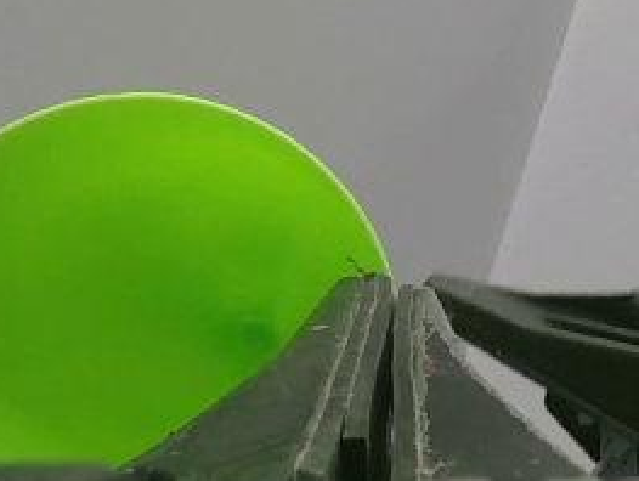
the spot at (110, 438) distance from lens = 178 mm
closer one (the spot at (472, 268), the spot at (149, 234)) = the spot at (149, 234)
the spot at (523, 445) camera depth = 82 mm
